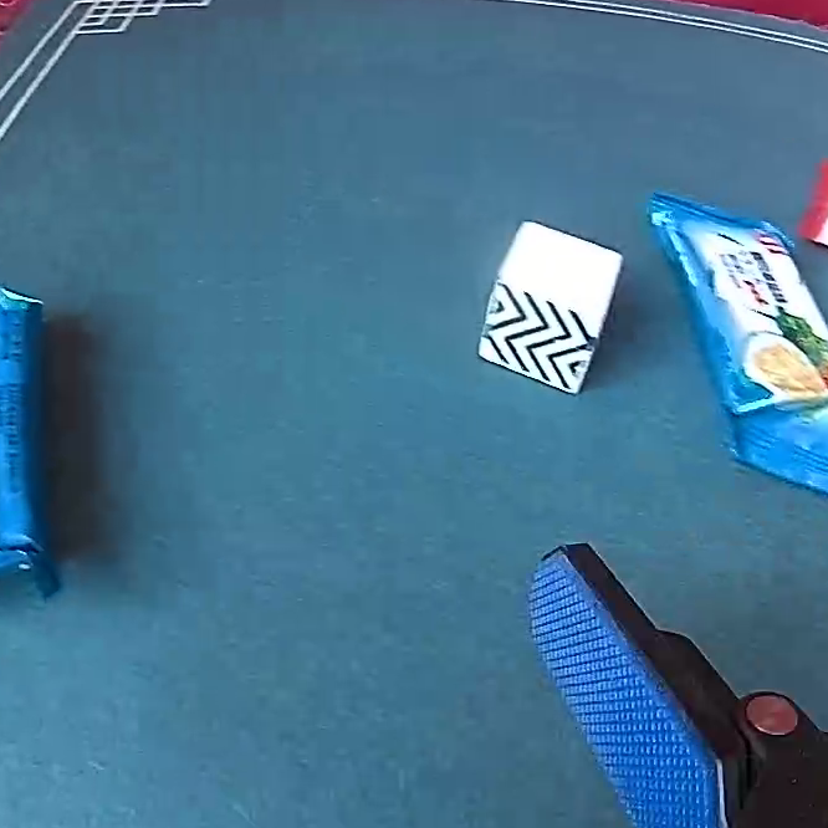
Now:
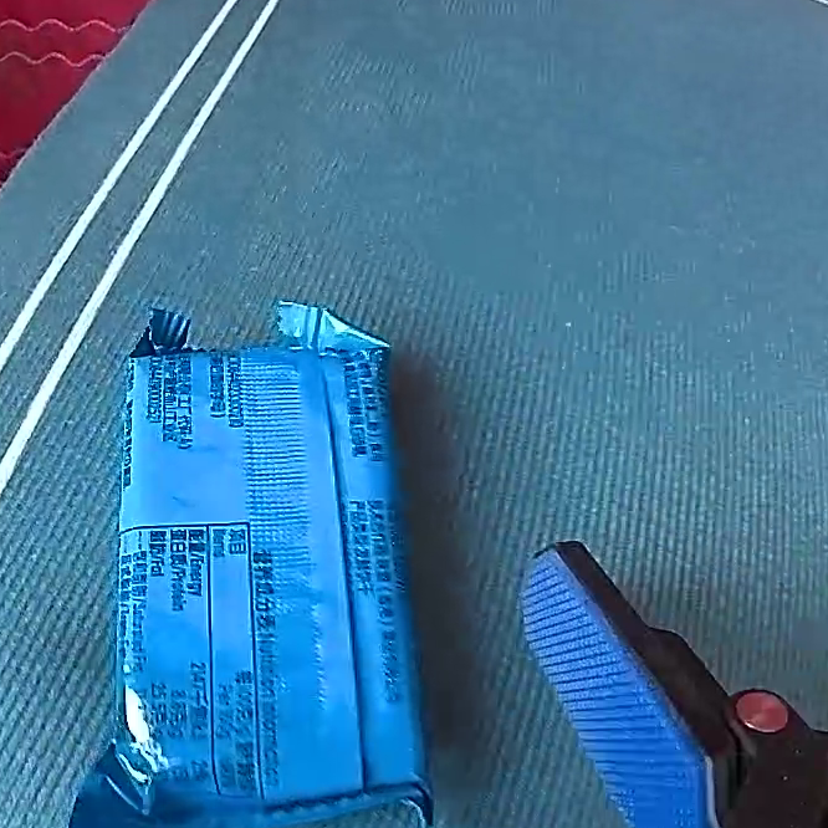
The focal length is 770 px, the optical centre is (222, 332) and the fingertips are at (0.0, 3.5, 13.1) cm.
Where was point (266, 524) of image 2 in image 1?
out of view
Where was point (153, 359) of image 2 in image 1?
out of view
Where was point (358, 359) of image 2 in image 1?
[16, 310]
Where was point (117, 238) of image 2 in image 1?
out of view
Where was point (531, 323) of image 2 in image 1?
[183, 282]
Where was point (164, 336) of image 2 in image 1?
out of view
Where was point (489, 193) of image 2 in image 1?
[173, 199]
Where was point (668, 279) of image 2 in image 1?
[314, 231]
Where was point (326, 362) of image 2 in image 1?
out of view
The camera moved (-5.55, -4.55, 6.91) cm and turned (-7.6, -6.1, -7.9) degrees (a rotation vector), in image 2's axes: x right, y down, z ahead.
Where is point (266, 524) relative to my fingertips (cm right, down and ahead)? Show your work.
Same point in image 1: out of view, so can't triangulate
Depth by eye ≈ 11.7 cm
Right of the camera = (x − centre x) × depth / focal length = (266 − 222) × 11.7 / 770 = 0.7 cm
Down from the camera = (y − centre y) × depth / focal length = (524 − 332) × 11.7 / 770 = 2.9 cm
From the fingertips = (right, down, depth) − fingertips = (0.7, 2.9, 11.7) − (0.0, 3.5, 13.1) = (0.7, -0.6, -1.4) cm
Would closing now pinch that exact spot? yes
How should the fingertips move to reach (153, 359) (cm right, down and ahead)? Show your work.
Same point in image 1: out of view, so can't triangulate
Depth by eye ≈ 13.7 cm
Right of the camera = (x − centre x) × depth / focal length = (153 − 222) × 13.7 / 770 = -1.2 cm
Down from the camera = (y − centre y) × depth / focal length = (359 − 332) × 13.7 / 770 = 0.5 cm
From the fingertips = (right, down, depth) − fingertips = (-1.2, 0.5, 13.7) − (0.0, 3.5, 13.1) = (-1.2, -3.0, 0.6) cm
Would closing now pinch that exact spot? no
